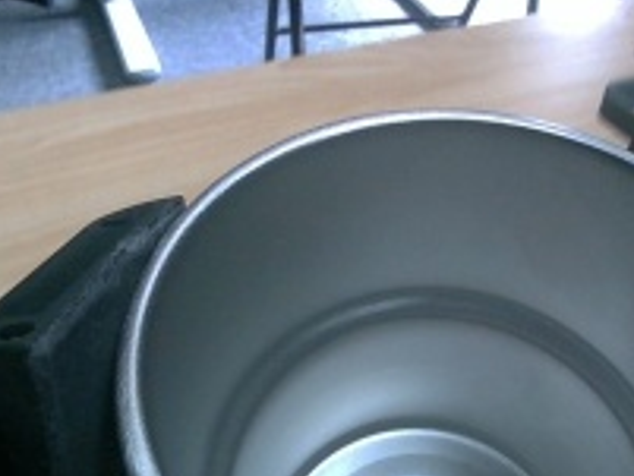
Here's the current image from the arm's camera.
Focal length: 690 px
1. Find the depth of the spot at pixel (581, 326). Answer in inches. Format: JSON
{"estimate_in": 4}
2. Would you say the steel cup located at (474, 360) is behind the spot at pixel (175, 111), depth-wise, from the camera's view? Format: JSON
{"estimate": false}
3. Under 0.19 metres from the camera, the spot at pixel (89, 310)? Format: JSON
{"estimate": true}
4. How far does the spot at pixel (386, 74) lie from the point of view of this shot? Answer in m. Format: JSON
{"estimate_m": 0.39}
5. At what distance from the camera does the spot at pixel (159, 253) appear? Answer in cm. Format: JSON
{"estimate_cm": 8}
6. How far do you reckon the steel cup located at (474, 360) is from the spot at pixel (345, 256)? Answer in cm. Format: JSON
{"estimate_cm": 3}
